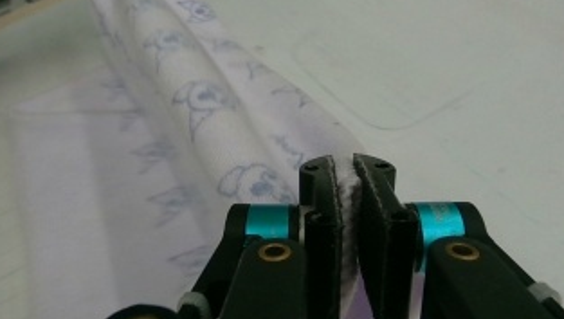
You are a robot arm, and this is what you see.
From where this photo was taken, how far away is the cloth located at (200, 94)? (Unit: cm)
20 centimetres.
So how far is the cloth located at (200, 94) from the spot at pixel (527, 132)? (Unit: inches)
8 inches.
